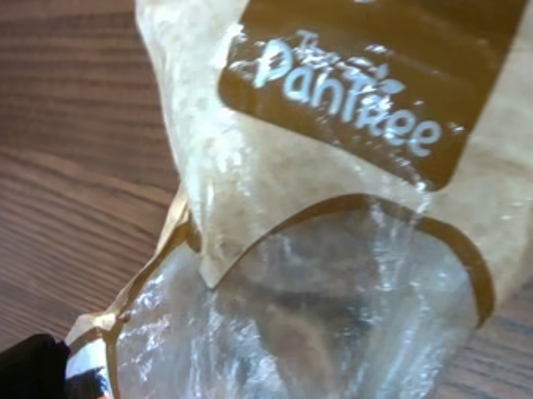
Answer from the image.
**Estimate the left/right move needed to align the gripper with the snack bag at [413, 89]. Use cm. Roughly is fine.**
2 cm to the right

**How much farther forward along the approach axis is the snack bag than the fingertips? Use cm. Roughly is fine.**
6 cm

